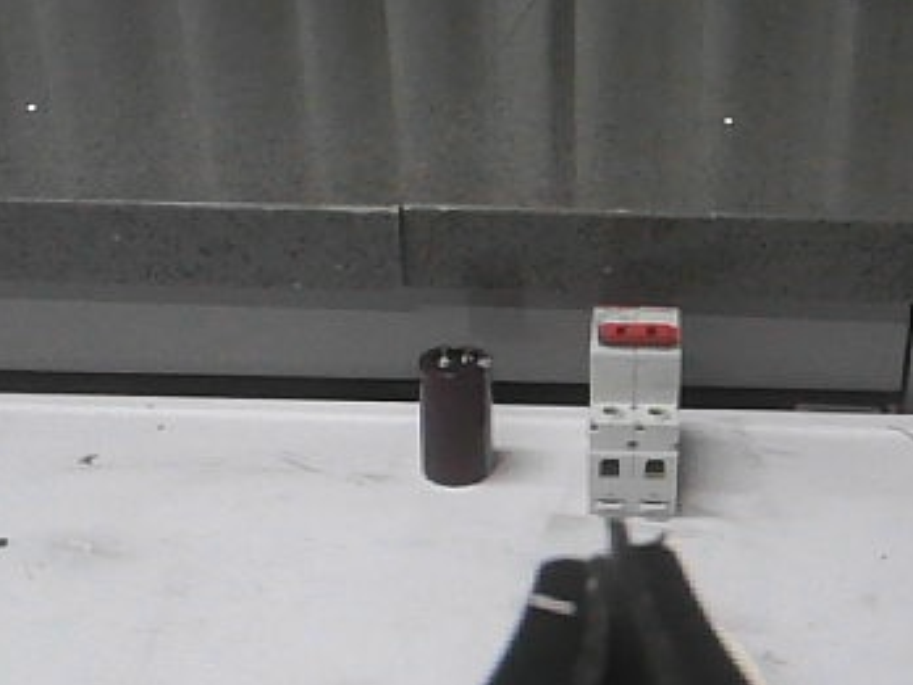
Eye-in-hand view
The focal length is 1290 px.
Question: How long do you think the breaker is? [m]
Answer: It's about 0.082 m long.

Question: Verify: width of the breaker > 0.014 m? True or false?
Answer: True.

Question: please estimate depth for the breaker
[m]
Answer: It's roughly 0.496 m from the lens.

